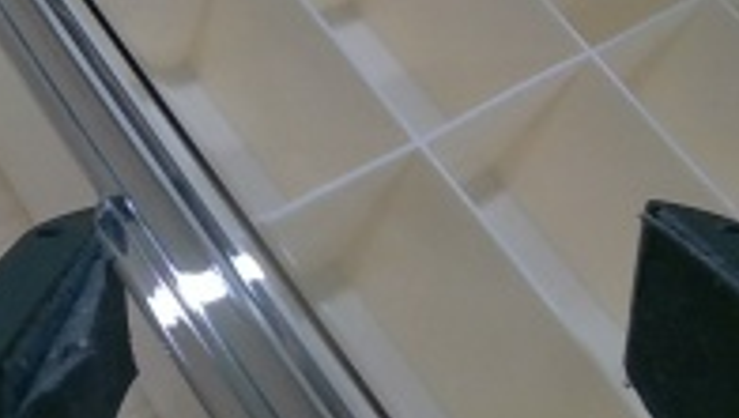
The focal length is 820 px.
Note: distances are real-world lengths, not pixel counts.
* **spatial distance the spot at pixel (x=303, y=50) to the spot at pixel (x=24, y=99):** 2.3 in
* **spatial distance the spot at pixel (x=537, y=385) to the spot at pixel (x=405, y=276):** 1.3 in
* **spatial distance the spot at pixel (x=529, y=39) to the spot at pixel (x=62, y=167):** 4.5 in
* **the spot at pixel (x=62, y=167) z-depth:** 5.3 in
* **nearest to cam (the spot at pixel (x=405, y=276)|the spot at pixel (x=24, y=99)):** the spot at pixel (x=24, y=99)
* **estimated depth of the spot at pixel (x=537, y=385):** 6.2 in
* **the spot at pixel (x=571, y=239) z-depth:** 8.4 in
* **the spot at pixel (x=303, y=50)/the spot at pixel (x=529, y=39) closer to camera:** the spot at pixel (x=303, y=50)
